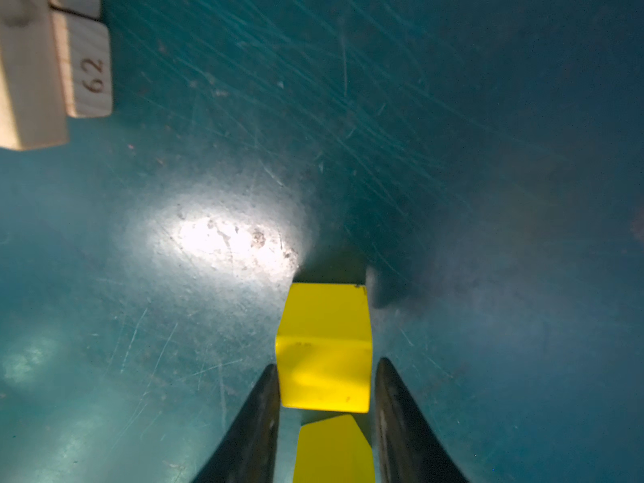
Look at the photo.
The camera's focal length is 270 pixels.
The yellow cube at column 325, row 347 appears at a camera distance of 8 centimeters.
